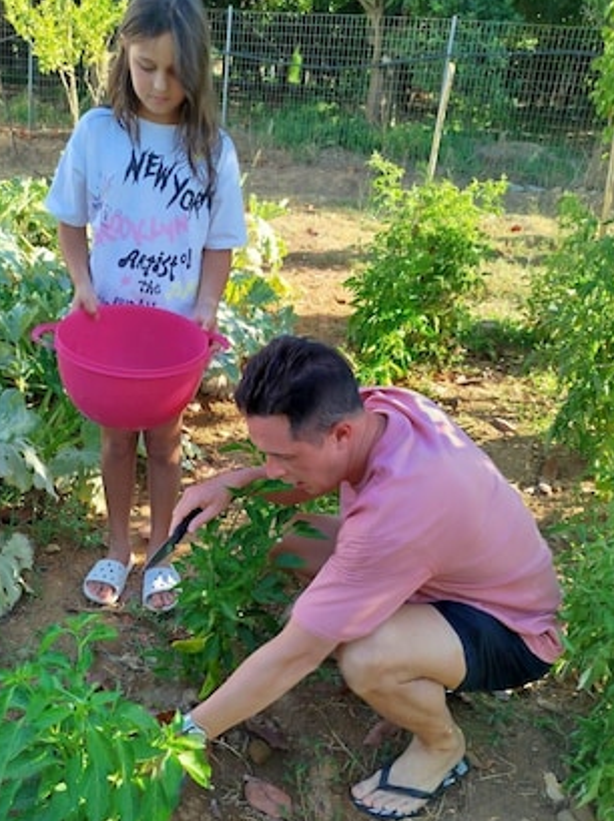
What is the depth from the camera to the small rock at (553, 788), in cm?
229.5
